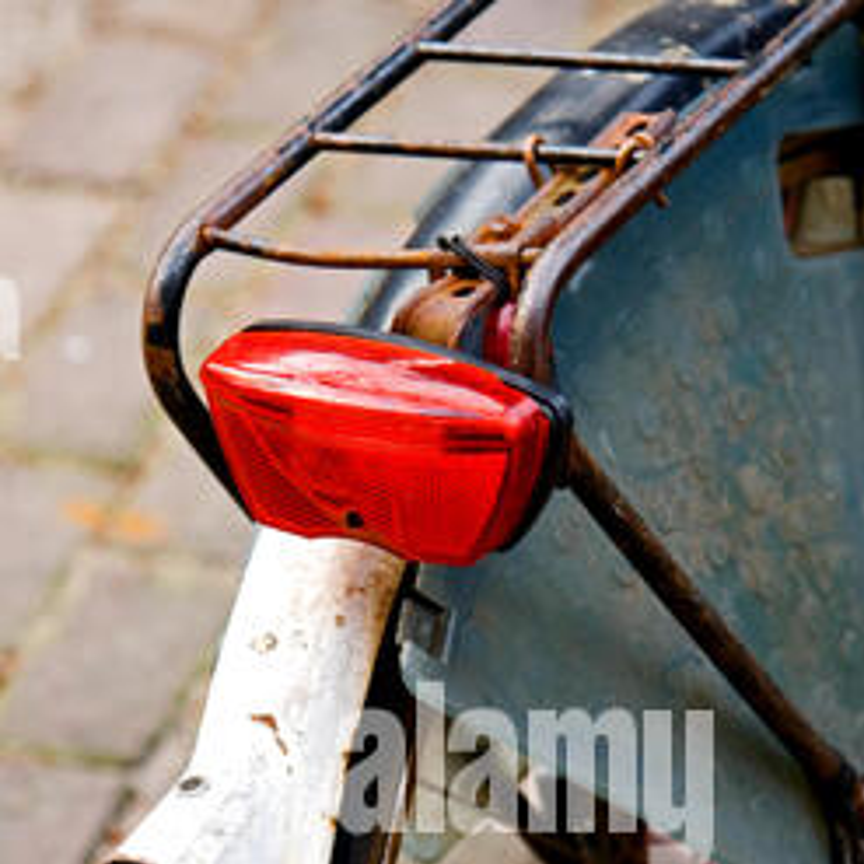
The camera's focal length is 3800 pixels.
How far away does the red reflector lens at pixel x=379, y=442 sit from the point where this was shot (metres)? Leave out the unit.
Answer:
1.003
